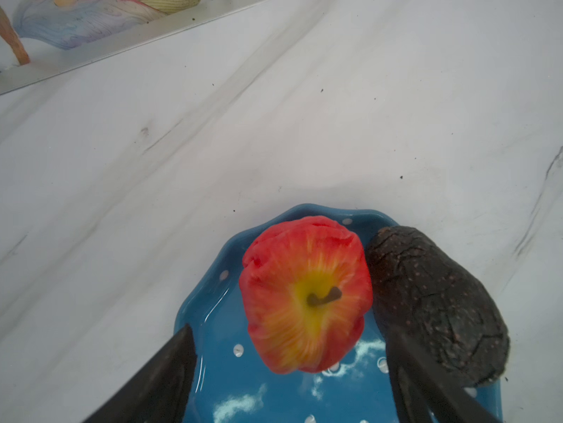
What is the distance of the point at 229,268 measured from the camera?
0.510 feet

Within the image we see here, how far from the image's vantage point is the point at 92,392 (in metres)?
0.167

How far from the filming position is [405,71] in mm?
190

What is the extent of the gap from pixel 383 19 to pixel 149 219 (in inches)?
9.79

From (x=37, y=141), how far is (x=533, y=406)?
15.89 inches

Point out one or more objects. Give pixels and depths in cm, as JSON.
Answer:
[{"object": "dark brown avocado", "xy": [439, 303], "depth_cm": 10.4}, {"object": "red apple", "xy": [304, 293], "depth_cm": 9.6}]

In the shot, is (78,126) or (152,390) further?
(78,126)

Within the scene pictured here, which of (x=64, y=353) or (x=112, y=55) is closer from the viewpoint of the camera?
(x=64, y=353)

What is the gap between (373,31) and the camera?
198 mm

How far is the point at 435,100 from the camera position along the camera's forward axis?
18.5 centimetres

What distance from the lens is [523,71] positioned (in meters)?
0.185

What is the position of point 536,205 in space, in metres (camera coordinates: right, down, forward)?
(0.190, -0.004, 0.168)

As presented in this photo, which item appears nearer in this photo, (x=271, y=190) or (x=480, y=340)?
(x=480, y=340)

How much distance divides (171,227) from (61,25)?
0.202m

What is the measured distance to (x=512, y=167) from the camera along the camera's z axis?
0.568 ft

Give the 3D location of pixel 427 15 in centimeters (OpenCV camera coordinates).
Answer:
(12.8, -16.0, 19.8)

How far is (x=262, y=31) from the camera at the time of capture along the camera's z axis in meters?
0.204

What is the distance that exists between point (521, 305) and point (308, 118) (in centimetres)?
19.8
